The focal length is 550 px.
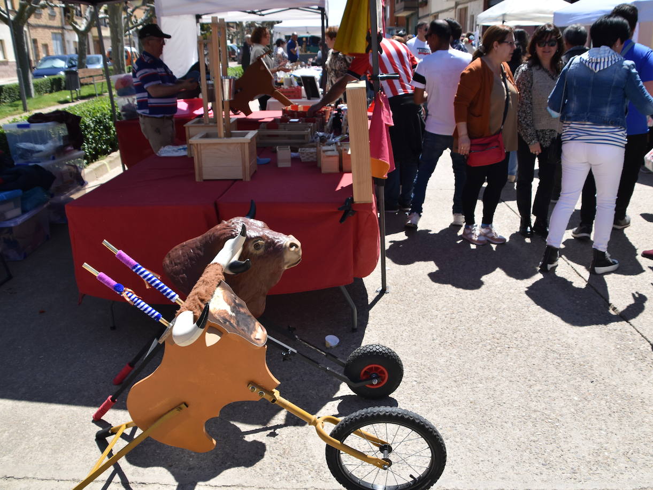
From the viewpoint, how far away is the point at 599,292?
3988 mm

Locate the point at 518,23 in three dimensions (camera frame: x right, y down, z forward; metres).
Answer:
(3.31, -3.81, 9.33)

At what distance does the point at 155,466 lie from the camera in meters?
2.50

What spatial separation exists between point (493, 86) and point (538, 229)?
1.49m

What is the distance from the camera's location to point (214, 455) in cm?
255

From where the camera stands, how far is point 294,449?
8.45ft

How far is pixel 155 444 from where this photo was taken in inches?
104

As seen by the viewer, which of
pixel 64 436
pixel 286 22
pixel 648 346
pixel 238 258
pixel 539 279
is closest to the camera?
pixel 238 258

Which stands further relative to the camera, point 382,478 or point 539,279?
point 539,279

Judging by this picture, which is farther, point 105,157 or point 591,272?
point 105,157

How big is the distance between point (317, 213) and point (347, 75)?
1742 mm

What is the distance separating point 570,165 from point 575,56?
2.54ft

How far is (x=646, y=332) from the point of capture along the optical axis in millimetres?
3444

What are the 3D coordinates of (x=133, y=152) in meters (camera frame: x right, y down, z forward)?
(-2.27, -1.09, 6.52)

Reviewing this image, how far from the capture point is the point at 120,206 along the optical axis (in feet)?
10.8

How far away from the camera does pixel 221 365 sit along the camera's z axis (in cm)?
201

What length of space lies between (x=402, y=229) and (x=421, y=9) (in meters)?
43.6

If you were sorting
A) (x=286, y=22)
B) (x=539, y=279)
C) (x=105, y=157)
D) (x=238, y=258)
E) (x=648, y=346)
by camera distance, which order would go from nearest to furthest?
(x=238, y=258)
(x=648, y=346)
(x=539, y=279)
(x=105, y=157)
(x=286, y=22)

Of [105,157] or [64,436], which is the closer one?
[64,436]

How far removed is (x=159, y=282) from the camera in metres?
2.01

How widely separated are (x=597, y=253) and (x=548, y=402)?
1891 mm

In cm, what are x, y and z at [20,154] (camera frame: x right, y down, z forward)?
(-304, -89, 551)

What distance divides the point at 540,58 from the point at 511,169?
238 cm
